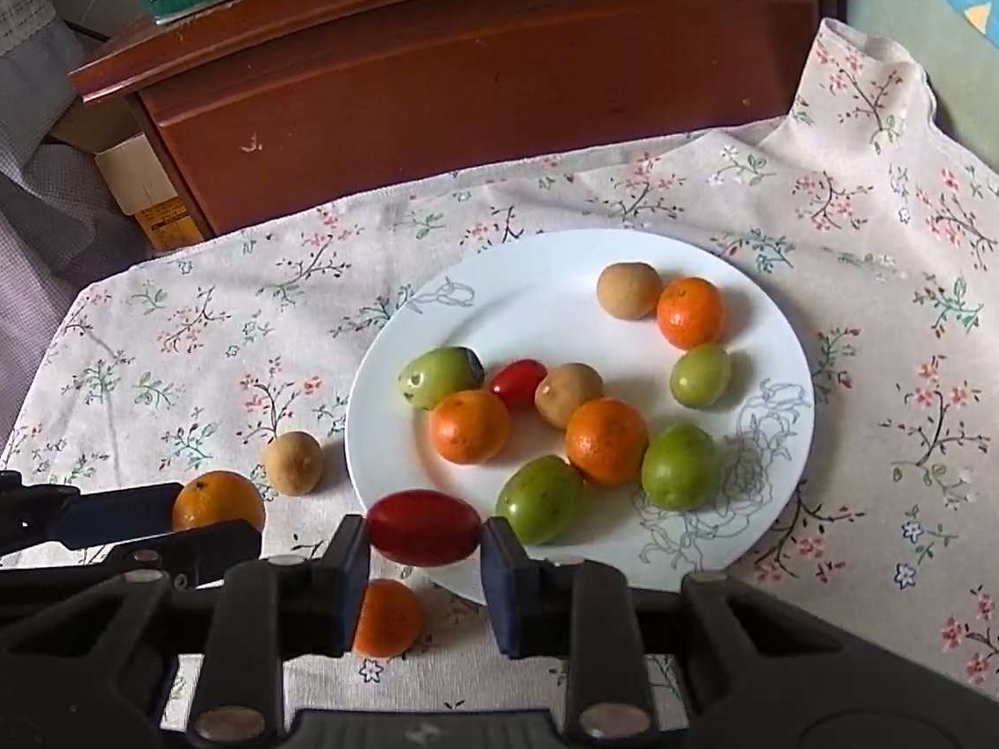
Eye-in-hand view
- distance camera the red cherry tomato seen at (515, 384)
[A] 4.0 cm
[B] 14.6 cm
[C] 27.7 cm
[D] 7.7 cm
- [C]
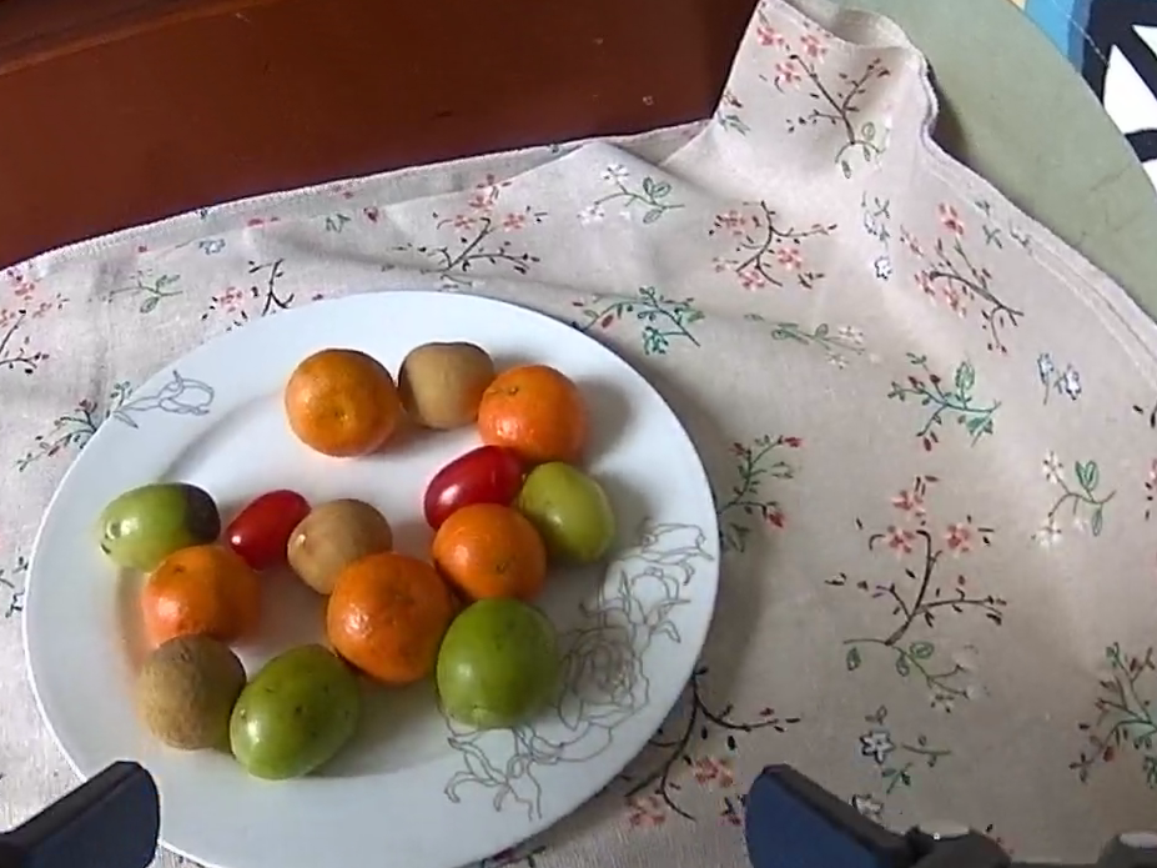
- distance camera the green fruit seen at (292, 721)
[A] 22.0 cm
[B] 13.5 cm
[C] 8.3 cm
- [A]
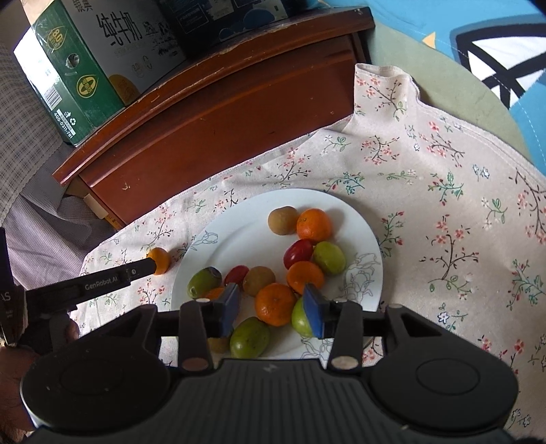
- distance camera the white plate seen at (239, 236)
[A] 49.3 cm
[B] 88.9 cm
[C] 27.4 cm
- [C]
